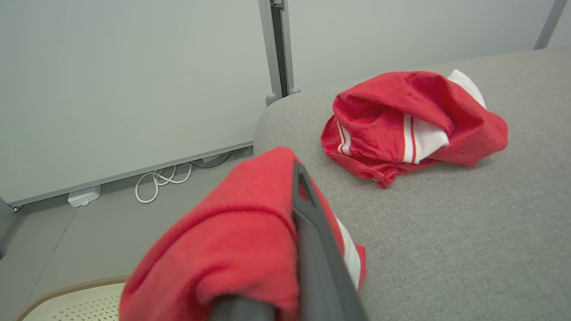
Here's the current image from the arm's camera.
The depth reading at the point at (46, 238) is 71.9 cm.
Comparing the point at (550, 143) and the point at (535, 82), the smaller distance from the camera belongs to the point at (550, 143).
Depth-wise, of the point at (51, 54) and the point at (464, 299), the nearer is the point at (464, 299).
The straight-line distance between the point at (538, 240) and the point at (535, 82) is 34.5 cm.
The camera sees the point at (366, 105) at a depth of 27.5 cm.
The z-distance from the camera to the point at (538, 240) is 19.5 cm.
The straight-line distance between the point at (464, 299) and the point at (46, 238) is 104.4 cm.
